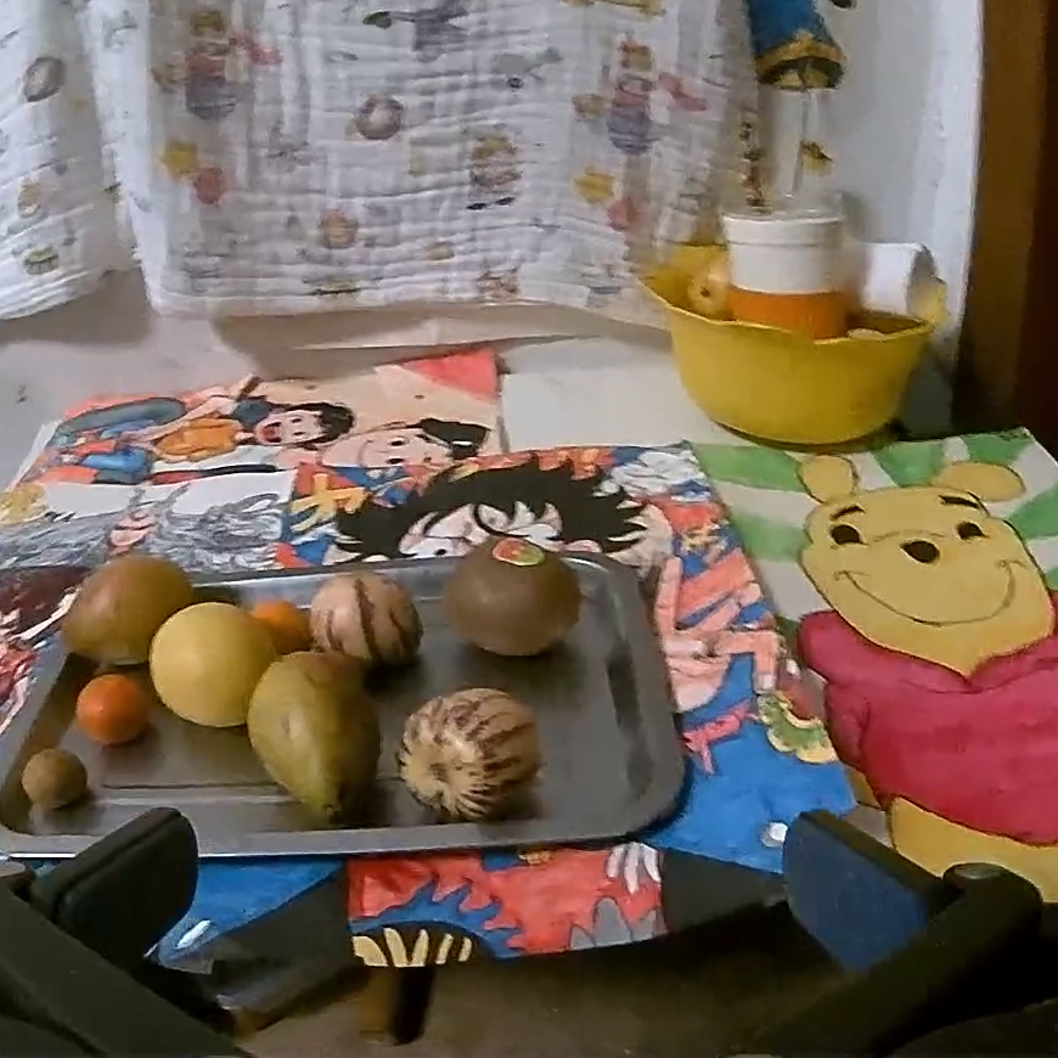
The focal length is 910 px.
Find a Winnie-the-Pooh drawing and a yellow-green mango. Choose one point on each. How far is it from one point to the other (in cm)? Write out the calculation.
Winnie-the-Pooh drawing: pixel (991, 686), depth ≈ 39.1 cm
Yellow-green mango: pixel (313, 731), depth ≈ 34.2 cm
Offset across the image ≈ 31.0 cm
Depth offset = 39.1 - 34.2 = 4.9 cm
Total distance = √(offset across the image² + depth offset²) = √(31.0² + 4.9²) = 31.4 cm
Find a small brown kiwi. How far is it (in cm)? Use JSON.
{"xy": [55, 777], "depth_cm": 36.0}
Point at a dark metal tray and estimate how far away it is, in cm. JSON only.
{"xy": [626, 735], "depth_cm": 38.3}
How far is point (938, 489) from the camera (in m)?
0.535
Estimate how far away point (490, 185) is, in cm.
62.1
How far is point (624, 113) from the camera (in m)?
0.582
